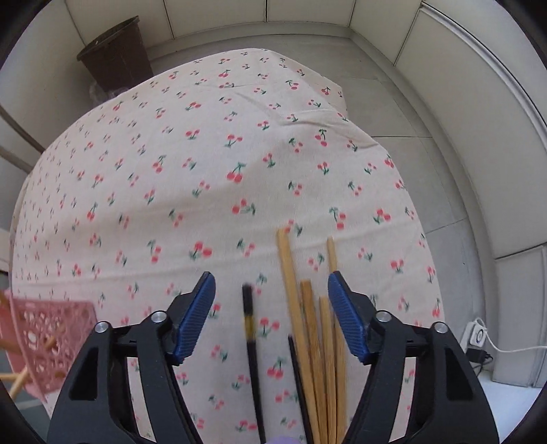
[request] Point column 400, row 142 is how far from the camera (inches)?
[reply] 20.3in
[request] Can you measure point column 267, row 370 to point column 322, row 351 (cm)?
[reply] 4.3cm
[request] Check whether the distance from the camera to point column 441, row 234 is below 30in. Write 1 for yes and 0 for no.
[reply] 1
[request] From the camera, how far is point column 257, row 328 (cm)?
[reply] 13.8cm
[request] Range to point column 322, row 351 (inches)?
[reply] 5.2in
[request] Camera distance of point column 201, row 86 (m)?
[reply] 0.199m
